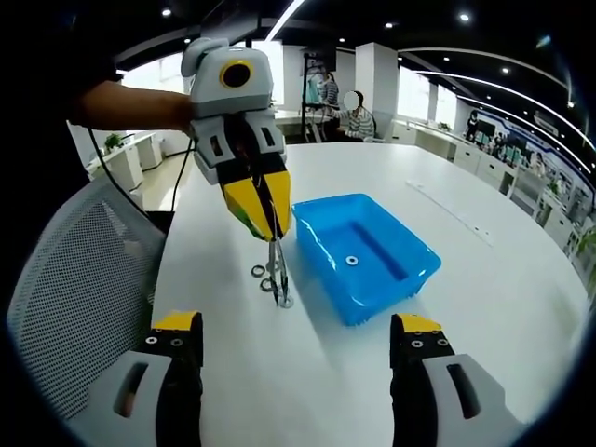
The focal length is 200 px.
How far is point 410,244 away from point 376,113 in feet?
8.253

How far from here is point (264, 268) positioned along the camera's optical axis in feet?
0.787

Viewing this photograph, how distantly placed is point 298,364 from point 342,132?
244.0cm

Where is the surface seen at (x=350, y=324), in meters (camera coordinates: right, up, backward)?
(0.050, -0.095, -0.173)

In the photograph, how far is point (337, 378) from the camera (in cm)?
13.3

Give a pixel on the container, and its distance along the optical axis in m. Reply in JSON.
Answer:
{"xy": [409, 254], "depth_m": 0.217}

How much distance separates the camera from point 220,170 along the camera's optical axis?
13.4 cm

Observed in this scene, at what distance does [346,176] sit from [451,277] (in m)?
0.354

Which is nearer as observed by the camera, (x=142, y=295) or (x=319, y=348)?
(x=319, y=348)

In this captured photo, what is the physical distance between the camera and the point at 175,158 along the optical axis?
3.535 meters

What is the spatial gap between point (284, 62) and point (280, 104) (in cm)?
102.5

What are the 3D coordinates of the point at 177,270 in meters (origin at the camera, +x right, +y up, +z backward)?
(-0.168, -0.059, -0.229)

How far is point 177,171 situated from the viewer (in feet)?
9.033

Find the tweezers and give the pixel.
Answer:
(277, 268)

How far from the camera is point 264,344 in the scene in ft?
0.530

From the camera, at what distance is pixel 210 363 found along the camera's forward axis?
13.8cm

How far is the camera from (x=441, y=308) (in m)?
0.180

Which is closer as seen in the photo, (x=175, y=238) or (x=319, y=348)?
(x=319, y=348)

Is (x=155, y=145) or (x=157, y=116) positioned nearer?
(x=157, y=116)
